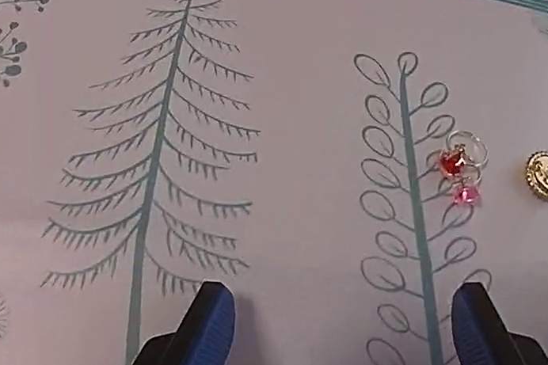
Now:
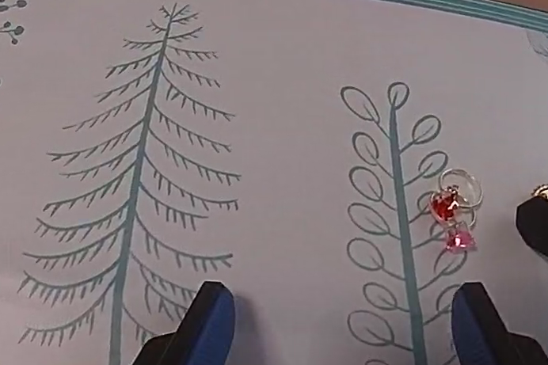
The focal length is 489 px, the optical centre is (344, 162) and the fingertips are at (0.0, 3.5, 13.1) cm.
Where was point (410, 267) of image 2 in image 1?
[420, 218]
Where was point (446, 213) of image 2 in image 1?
[454, 169]
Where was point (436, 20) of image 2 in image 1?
out of view
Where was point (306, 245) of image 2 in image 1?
[321, 195]
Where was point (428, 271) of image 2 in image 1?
[437, 223]
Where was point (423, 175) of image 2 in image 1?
[431, 135]
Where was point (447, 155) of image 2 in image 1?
[454, 118]
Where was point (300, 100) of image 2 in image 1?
[316, 66]
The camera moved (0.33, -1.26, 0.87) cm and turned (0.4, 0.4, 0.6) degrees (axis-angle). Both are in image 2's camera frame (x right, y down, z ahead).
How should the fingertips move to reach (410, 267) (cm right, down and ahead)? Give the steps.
Same point in image 1: (420, 218)
Lens distortion: small
Without the rotation = (420, 218) rotated by (-0.4, -0.4, -0.6) degrees = (417, 221)
Shift in y = 221 - 267 = -46 px
Pixels from centre = 221 - 162 = 59 px
Depth = (focal length * move down - pixels from centre * move ahead) / shift = (489 * (-1.26) - 59 * 0.87) / (-46) = (-616.14 - 51.33) / (-46) = -667.47 / (-46) = 14.5 cm
Right of the camera = (x - centre x) * depth / focal length = (410 - 344) * 14.5 / 489 = 2.0 cm
Down from the camera = (y - centre y) * depth / focal length = (267 - 162) * 14.5 / 489 = 3.1 cm
From the fingertips = (right, down, depth) - fingertips = (2.0, 3.1, 14.5) - (0.0, 3.5, 13.1) = (2.0, -0.4, 1.4) cm
Would the fingertips close on that exact spot? maybe
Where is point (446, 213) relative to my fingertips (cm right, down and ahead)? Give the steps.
Same point in image 1: (454, 169)
Lens distortion: small
Without the rotation = (454, 169) rotated by (-0.4, -0.4, -0.6) degrees = (451, 171)
Shift in y = 171 - 213 = -42 px
Pixels from centre = 171 - 162 = 9 px
Depth = (focal length * move down - pixels from centre * move ahead) / shift = (489 * (-1.26) - 9 * 0.87) / (-42) = (-616.14 - 7.83) / (-42) = -623.97 / (-42) = 14.9 cm
Right of the camera = (x - centre x) * depth / focal length = (446 - 344) * 14.9 / 489 = 3.1 cm
Down from the camera = (y - centre y) * depth / focal length = (213 - 162) * 14.9 / 489 = 1.6 cm
From the fingertips = (right, down, depth) - fingertips = (3.1, 1.6, 14.9) - (0.0, 3.5, 13.1) = (3.1, -1.9, 1.8) cm
Would the fingertips close on that exact spot? no
